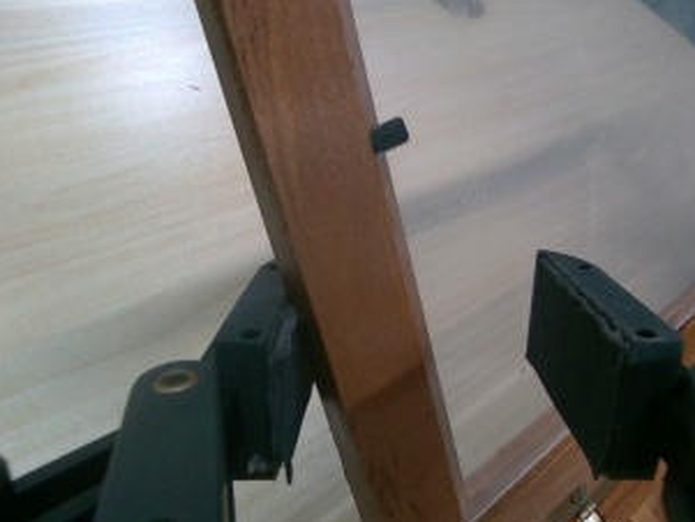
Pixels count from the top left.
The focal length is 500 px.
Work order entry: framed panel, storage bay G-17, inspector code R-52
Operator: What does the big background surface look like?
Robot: Pale, wood-grained surface
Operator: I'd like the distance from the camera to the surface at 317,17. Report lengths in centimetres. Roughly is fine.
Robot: 7
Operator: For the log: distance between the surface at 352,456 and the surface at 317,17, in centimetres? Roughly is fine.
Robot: 7
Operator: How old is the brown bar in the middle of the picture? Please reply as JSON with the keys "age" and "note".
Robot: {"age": null, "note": "The photo can't show how old the bar is."}
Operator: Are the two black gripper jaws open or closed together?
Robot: The jaws are open, with a gap between them.
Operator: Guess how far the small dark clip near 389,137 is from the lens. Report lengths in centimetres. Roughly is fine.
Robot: 8
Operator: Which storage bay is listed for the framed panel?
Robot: Bay G-17
